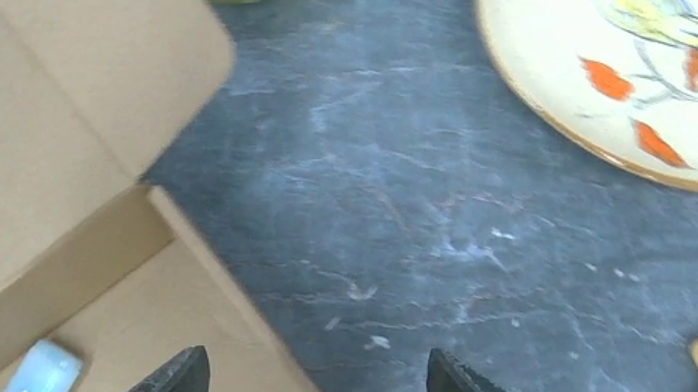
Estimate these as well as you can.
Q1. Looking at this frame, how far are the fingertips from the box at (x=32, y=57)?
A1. 139 mm

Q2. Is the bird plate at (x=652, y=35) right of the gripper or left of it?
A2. right

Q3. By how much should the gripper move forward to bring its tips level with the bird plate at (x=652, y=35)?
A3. 185 mm

